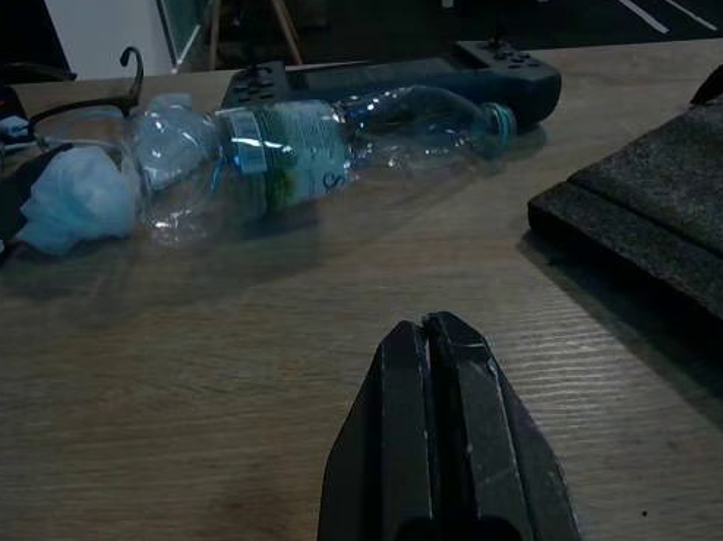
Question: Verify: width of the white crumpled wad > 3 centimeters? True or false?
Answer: True

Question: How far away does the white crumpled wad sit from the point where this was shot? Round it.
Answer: From the lens, the white crumpled wad is about 28 centimeters away.

